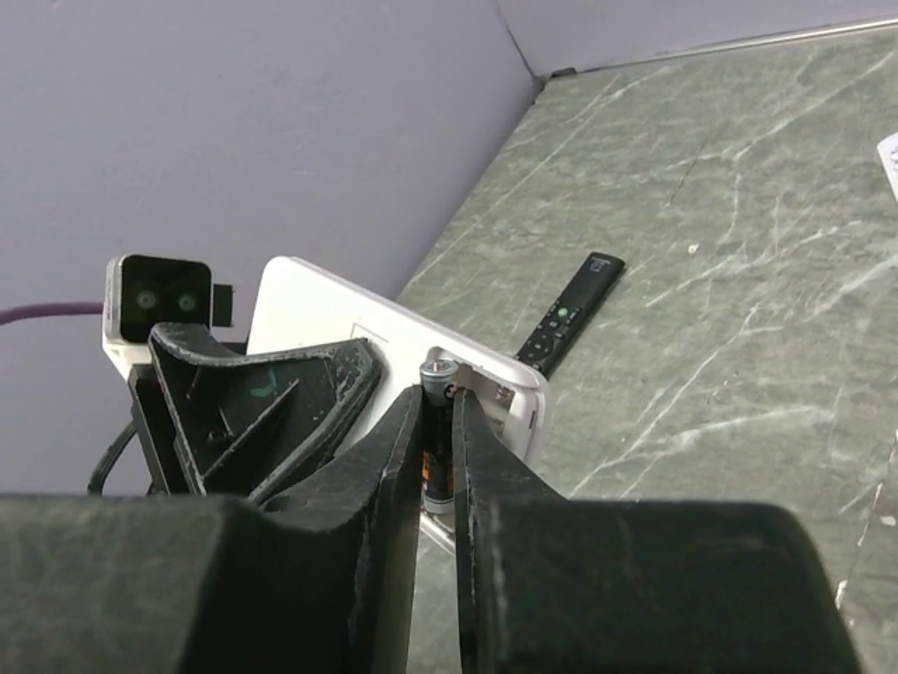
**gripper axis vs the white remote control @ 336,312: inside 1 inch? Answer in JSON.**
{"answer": false}

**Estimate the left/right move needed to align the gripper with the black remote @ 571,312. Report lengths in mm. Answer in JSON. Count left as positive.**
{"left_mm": -106}

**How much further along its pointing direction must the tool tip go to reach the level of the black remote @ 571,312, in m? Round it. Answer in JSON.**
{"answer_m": 0.26}

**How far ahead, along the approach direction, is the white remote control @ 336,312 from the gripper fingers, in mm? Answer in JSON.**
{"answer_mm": 45}

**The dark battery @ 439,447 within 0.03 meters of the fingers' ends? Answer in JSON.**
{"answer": true}

